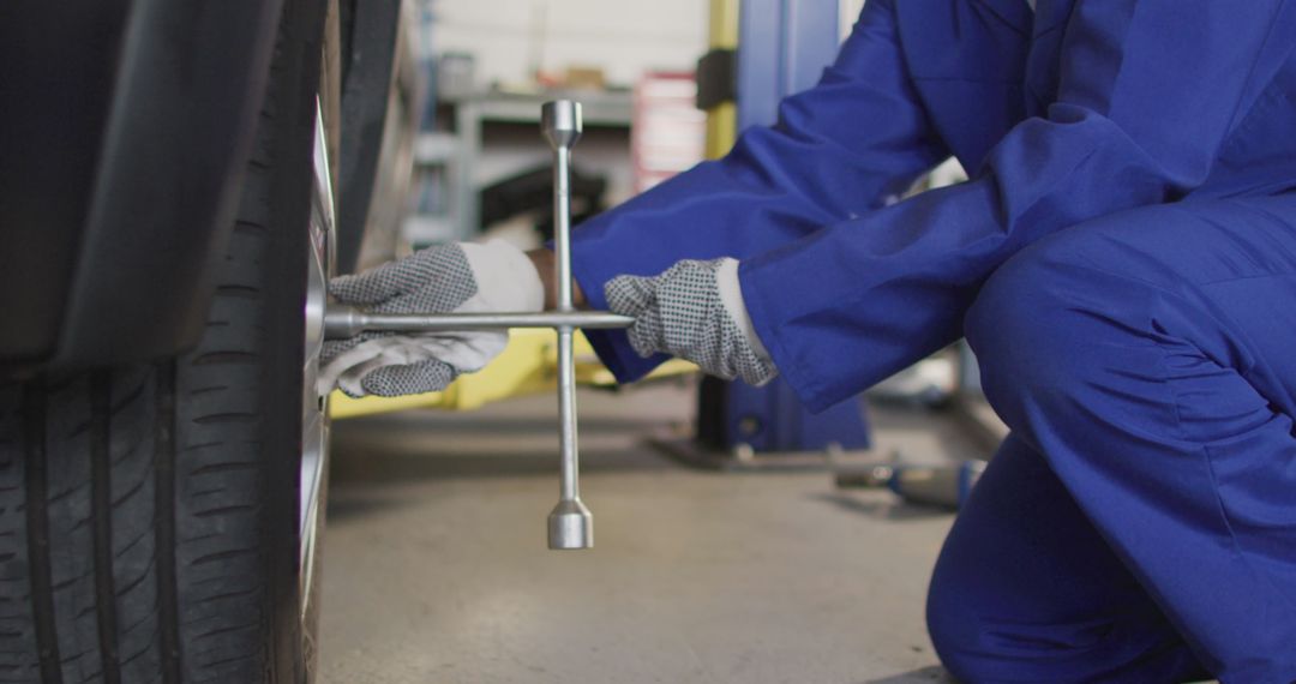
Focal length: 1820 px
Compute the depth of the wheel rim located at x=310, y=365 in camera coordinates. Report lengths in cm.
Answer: roughly 131.8 cm
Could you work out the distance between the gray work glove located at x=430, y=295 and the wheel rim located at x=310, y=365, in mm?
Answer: roughly 195 mm
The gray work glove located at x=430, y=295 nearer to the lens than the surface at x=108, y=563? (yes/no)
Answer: no
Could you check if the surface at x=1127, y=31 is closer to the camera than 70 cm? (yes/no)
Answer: no
